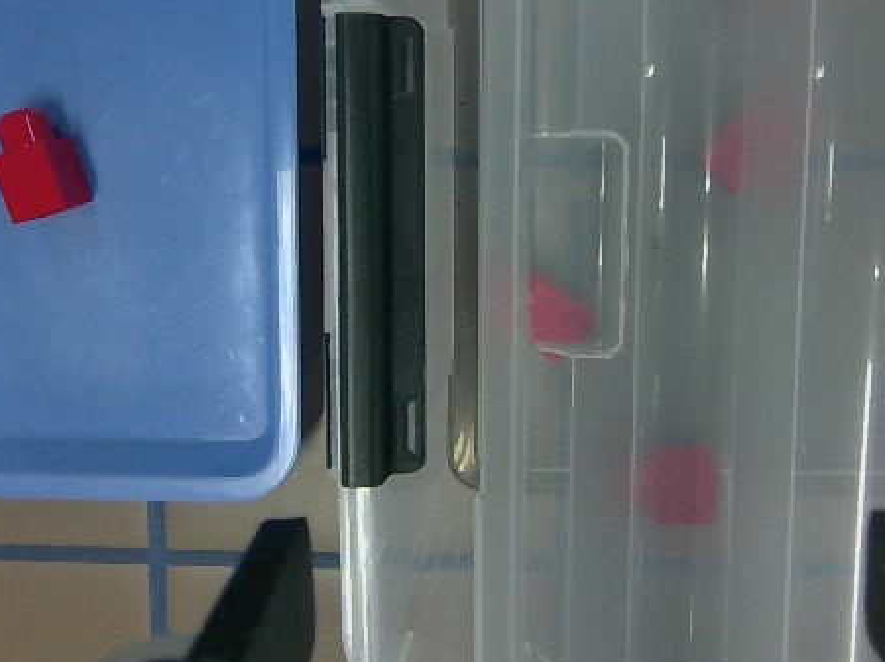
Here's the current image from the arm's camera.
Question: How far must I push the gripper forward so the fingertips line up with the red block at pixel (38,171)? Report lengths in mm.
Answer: 325 mm

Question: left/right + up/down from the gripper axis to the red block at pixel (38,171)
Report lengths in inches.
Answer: left by 10.4 in; up by 1.5 in

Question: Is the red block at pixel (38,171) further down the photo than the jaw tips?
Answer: no

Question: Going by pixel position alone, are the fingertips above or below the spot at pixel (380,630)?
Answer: above

